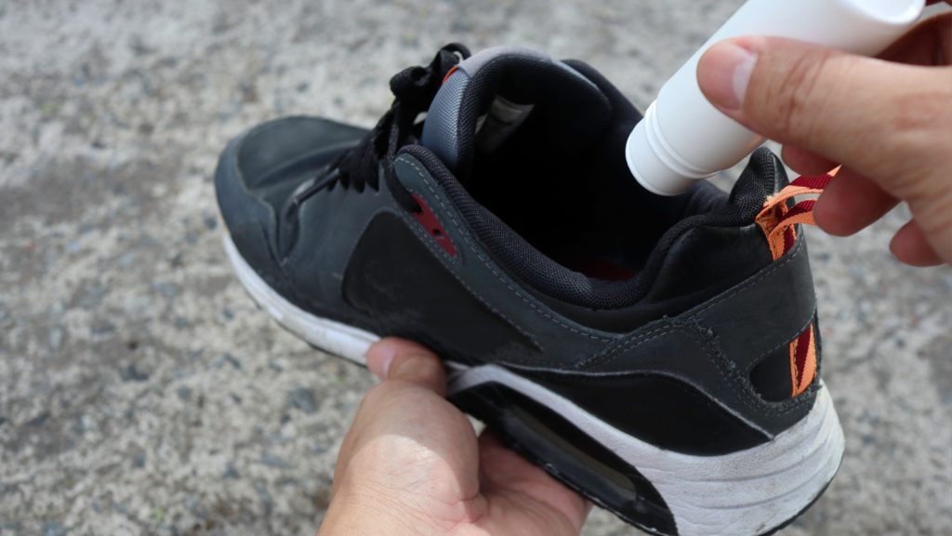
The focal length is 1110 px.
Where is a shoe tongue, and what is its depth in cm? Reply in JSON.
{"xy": [510, 104], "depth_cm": 45.1}
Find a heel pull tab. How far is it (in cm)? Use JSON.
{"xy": [789, 216], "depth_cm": 38.8}
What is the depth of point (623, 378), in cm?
41.3
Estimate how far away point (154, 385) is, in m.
0.55
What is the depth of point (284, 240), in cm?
52.1
